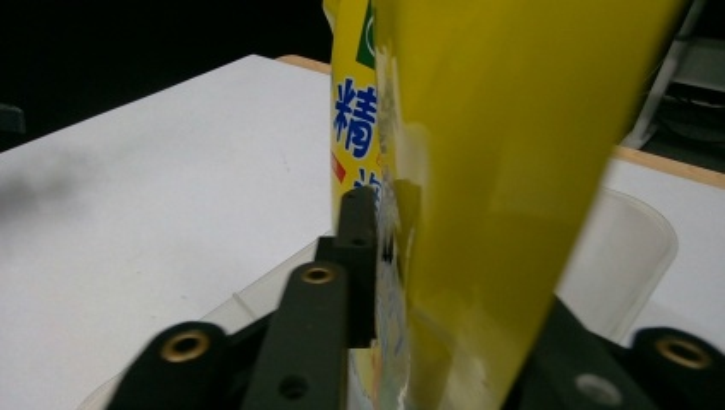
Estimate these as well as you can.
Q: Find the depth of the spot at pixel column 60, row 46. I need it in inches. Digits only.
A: 27.5
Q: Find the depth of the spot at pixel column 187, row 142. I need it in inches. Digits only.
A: 16.9
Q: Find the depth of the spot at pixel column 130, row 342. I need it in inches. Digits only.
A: 9.3
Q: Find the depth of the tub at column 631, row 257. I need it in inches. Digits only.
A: 6.3
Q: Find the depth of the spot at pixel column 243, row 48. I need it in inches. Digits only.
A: 41.0
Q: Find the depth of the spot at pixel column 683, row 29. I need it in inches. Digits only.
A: 44.8
